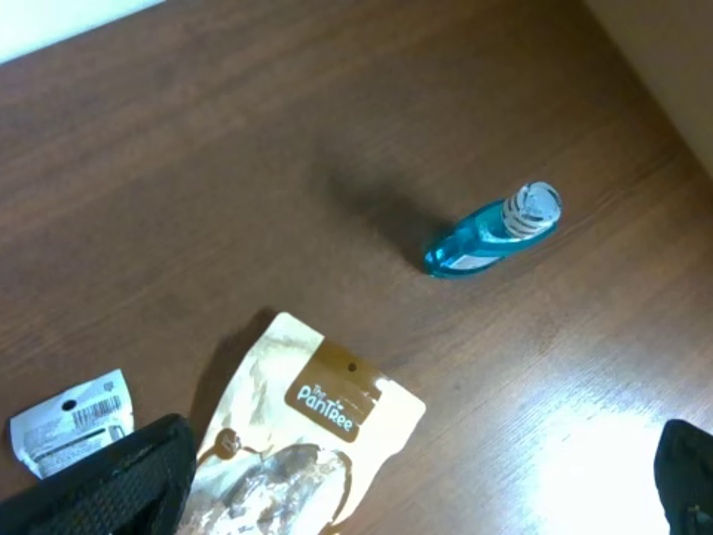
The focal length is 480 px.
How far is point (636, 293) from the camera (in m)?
0.52
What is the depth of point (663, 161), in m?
0.57
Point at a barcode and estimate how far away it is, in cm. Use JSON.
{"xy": [95, 410], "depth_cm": 37.3}
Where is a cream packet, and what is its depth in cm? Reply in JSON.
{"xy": [317, 416], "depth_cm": 38.8}
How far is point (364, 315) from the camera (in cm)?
44.9
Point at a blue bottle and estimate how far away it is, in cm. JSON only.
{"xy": [514, 222], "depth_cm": 32.8}
